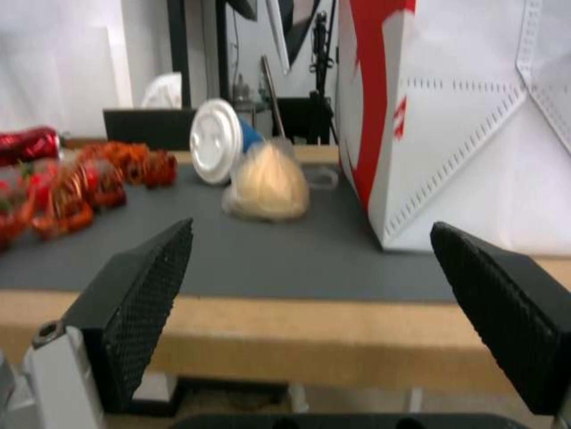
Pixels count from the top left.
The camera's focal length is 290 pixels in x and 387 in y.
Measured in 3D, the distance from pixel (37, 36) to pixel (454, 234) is 1.07 m.
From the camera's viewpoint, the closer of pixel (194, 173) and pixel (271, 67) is pixel (194, 173).
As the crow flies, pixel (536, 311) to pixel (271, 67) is 2.77 m.
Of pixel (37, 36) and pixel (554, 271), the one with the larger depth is pixel (37, 36).
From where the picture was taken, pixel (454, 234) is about 0.11 m away.
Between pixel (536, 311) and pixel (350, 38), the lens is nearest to pixel (536, 311).
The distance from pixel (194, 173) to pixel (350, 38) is 0.31 m.
